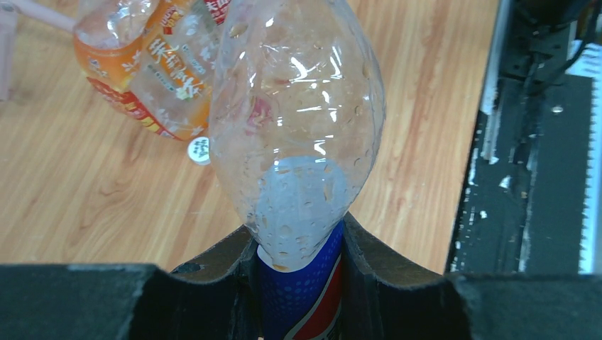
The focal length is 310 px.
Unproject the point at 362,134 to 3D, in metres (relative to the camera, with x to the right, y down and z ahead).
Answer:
(0.014, -0.010, 0.079)

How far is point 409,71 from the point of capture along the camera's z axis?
363mm

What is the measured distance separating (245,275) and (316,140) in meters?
0.034

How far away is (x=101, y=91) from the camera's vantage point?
0.249 metres

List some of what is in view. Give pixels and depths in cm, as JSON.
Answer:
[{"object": "pepsi bottle", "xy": [298, 120], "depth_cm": 7.2}]

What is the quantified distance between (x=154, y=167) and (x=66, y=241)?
0.391 feet

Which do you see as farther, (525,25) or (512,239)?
(525,25)

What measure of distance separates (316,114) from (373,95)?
2.0 centimetres

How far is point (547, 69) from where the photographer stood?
350 mm

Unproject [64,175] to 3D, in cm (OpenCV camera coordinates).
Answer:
(-27.4, 0.3, 34.4)

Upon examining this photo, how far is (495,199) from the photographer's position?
32.0 centimetres

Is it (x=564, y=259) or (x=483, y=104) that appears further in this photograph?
(x=483, y=104)

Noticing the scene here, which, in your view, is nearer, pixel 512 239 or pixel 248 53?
pixel 248 53

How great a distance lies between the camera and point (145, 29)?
225 mm

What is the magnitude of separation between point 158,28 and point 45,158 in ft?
0.757

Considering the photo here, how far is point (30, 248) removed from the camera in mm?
324

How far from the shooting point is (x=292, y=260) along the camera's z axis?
0.272 ft

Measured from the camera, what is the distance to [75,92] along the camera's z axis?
1.217ft
